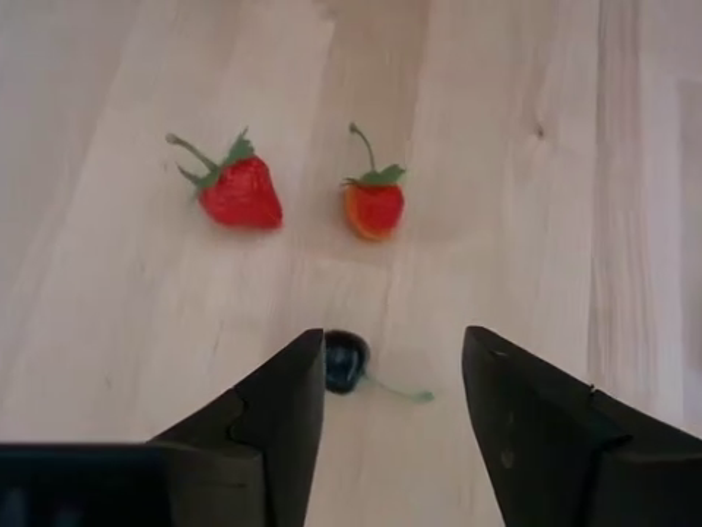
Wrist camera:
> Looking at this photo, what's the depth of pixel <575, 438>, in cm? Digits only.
6
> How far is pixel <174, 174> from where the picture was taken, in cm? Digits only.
21
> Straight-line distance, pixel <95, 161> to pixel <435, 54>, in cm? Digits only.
17
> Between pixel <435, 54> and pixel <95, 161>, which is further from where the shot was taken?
pixel <435, 54>
